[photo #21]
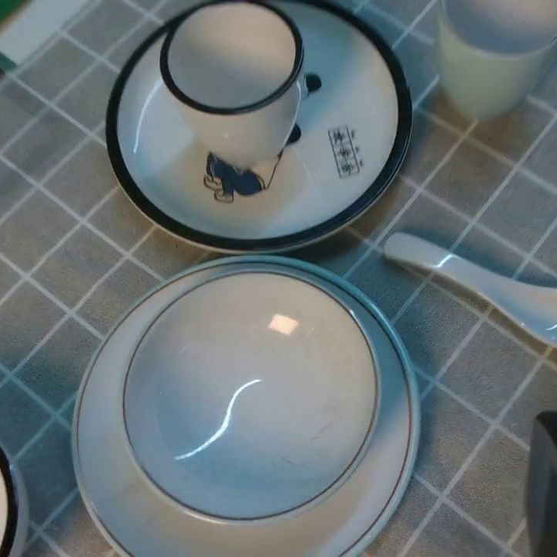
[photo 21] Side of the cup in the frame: right.
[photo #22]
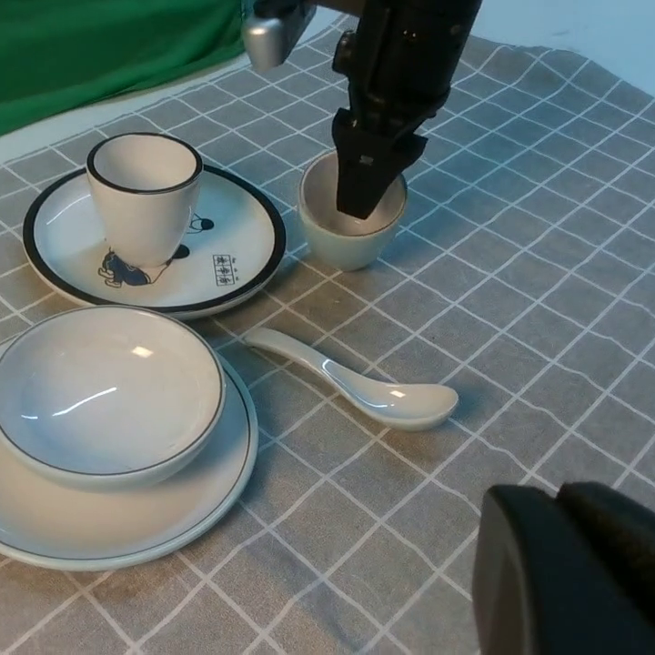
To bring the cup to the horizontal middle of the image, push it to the right.
